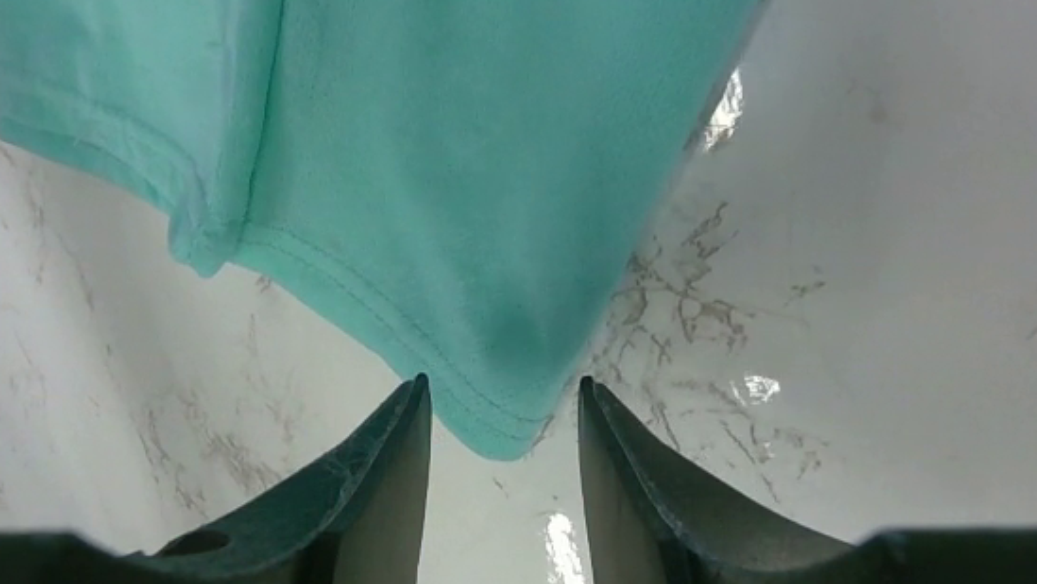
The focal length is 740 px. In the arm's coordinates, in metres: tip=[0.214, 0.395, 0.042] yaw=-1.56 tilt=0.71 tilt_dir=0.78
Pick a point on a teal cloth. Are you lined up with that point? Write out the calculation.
Teal cloth: pixel (405, 76)
Spot straight below the gripper: (554, 354)
Offset right in the image ≈ -0.035 m
Offset up in the image ≈ 0.059 m
Image right, in the arm's axes = (cos(yaw), sin(yaw)) = (cos(-1.56), sin(-1.56)) = (0.011, -1.000)
Image up, in the arm's axes = (-sin(yaw), cos(yaw)) = (1.000, 0.011)
Move = offset right × image right + offset up × image up = -0.035 × (0.011, -1.000) + 0.059 × (1.000, 0.011) = (0.059, 0.036) m
Target = tip + move = (0.214, 0.395) + (0.059, 0.036) = (0.273, 0.431) m
Distance to move = √(0.059² + 0.036²) = 0.069 m
Lined up (within 0.02 m)? 0.069 ≥ 0.02, so no
